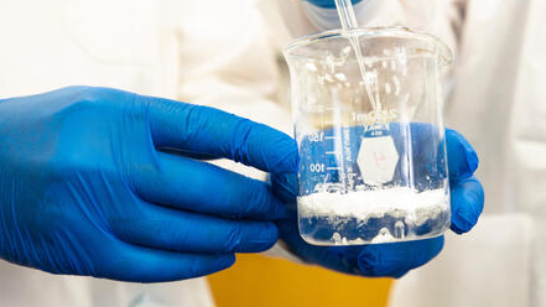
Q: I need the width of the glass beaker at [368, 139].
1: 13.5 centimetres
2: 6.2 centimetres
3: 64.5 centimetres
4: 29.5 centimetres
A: 2: 6.2 centimetres
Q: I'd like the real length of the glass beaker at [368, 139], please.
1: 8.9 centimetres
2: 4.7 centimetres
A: 1: 8.9 centimetres
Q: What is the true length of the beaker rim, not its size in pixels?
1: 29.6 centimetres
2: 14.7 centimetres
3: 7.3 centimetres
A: 3: 7.3 centimetres
